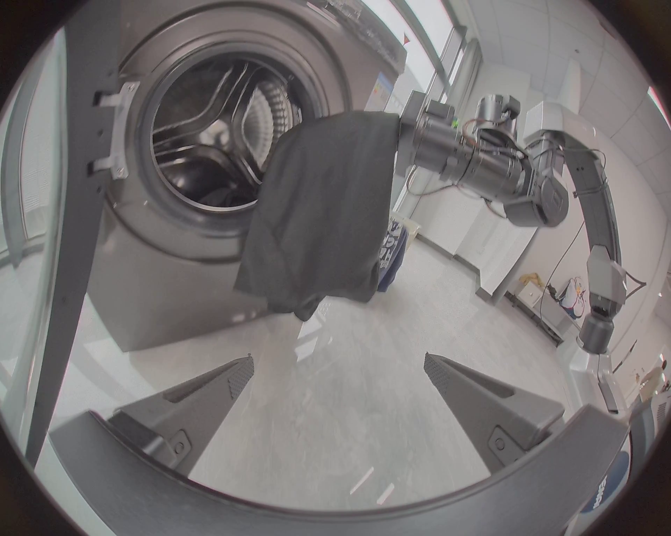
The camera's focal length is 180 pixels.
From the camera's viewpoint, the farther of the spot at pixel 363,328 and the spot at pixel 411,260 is the spot at pixel 411,260.
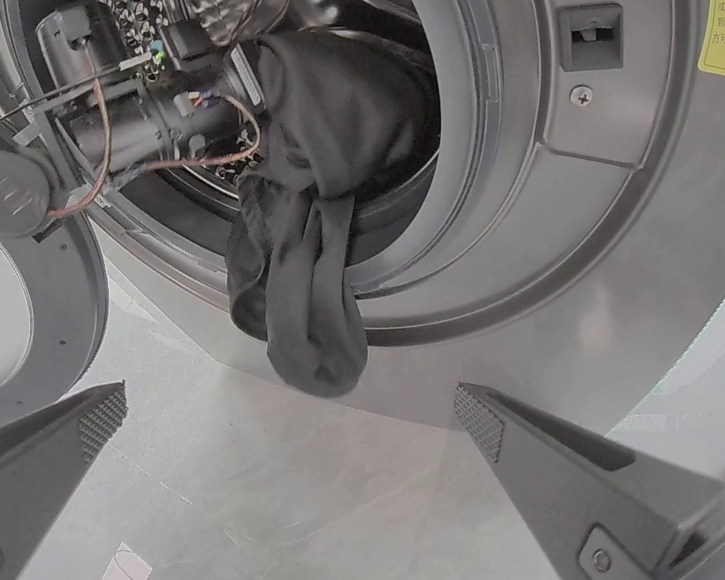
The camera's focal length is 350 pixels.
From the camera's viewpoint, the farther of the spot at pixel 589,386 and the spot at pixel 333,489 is the spot at pixel 333,489.
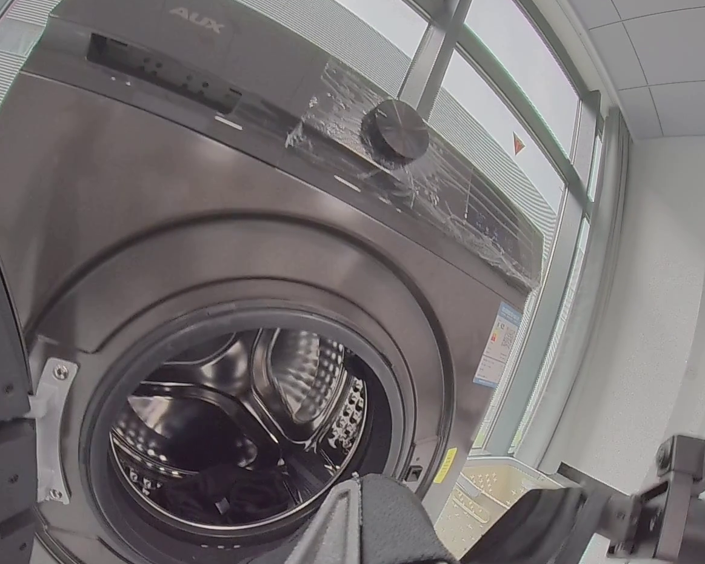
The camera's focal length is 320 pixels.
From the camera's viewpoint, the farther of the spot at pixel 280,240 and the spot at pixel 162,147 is the spot at pixel 280,240.
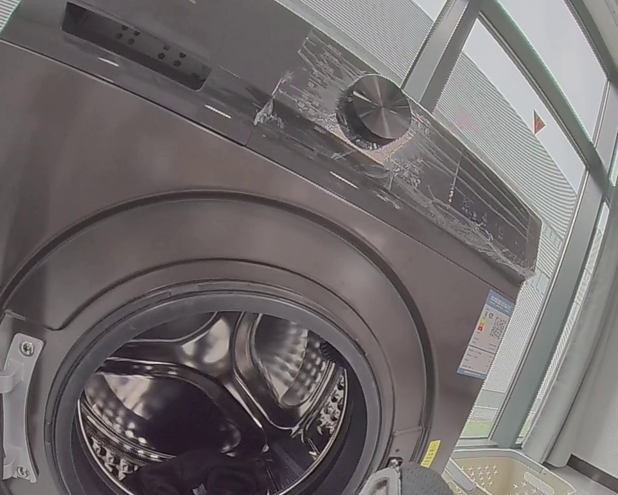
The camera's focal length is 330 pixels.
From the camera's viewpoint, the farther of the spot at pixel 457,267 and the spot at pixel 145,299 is the spot at pixel 457,267.
